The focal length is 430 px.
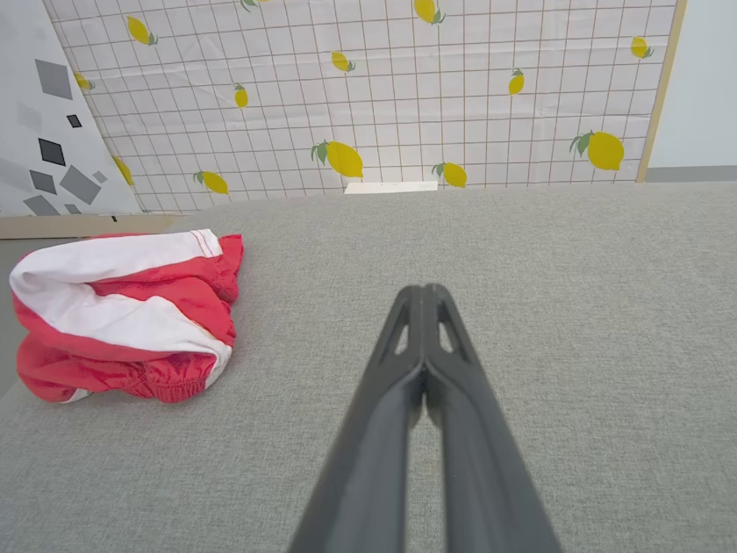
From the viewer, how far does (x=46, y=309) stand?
0.917ft

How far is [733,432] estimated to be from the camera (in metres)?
0.212

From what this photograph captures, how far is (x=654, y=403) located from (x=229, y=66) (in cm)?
96.4

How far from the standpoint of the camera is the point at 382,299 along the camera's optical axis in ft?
1.101

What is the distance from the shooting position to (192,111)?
98.3 centimetres

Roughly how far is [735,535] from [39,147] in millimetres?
1427

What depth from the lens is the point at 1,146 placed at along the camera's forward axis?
3.677 feet

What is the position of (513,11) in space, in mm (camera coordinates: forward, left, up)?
(758, -270, 496)

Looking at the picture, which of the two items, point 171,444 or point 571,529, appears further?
point 171,444

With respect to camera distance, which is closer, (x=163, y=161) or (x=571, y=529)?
(x=571, y=529)

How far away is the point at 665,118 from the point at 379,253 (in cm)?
96.3

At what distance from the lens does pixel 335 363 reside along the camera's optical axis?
0.293 metres

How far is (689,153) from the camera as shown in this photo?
0.987 metres

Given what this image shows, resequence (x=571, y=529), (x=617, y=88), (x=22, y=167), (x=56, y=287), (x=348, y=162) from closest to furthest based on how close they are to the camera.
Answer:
(x=571, y=529) < (x=56, y=287) < (x=617, y=88) < (x=348, y=162) < (x=22, y=167)

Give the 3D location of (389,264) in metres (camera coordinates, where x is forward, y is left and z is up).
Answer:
(0.370, -0.019, 0.011)

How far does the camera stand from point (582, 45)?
769 millimetres

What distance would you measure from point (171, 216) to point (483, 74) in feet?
2.851

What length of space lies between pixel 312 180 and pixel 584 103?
631mm

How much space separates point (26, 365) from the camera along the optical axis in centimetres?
30.3

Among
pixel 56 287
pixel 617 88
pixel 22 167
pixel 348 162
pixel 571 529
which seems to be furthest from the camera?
pixel 22 167

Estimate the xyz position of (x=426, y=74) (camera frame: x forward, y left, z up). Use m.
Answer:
(0.852, -0.118, 0.415)

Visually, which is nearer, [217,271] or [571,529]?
[571,529]

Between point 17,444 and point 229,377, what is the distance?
0.145 meters
